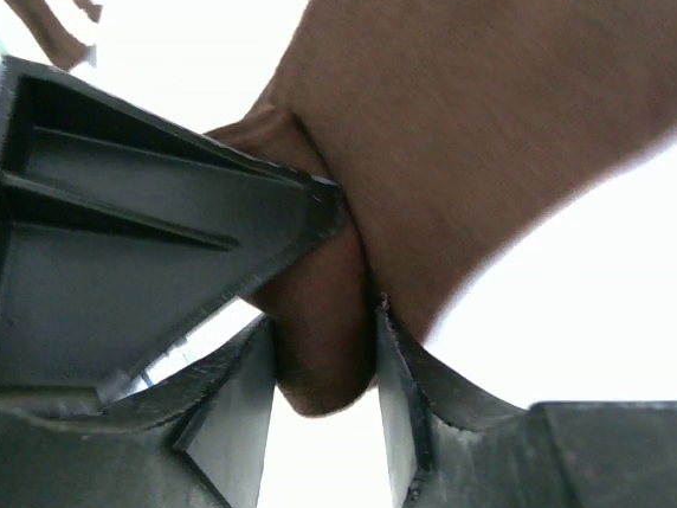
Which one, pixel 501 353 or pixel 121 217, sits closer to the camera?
pixel 121 217

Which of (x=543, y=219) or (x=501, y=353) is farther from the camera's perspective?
(x=501, y=353)

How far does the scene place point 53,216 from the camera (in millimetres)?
91

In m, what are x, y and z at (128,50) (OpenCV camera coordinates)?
(-0.082, -0.079, 0.182)

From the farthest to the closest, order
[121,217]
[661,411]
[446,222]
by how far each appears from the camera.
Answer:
[446,222], [121,217], [661,411]

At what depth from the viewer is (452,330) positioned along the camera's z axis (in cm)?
13.7

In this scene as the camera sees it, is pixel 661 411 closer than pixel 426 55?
Yes

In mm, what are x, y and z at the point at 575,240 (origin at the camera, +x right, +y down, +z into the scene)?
(53, -3, 104)

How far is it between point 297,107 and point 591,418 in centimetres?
11.5

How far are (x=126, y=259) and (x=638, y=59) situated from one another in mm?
107

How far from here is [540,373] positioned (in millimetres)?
123

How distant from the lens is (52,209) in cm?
8.9

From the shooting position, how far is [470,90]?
0.10m

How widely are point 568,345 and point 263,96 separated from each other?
0.11 metres

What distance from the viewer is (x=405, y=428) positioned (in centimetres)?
7.4

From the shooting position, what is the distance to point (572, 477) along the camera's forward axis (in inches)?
1.18

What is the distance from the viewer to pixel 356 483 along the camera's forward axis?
0.679 ft

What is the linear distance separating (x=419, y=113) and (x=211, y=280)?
0.06 m

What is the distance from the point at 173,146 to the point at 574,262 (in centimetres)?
9.6

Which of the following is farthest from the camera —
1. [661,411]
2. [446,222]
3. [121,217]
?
[446,222]

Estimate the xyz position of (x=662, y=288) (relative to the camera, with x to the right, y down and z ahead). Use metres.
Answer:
(0.068, 0.007, 0.096)

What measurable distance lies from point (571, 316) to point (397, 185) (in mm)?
54

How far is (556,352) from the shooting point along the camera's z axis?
11.7 centimetres
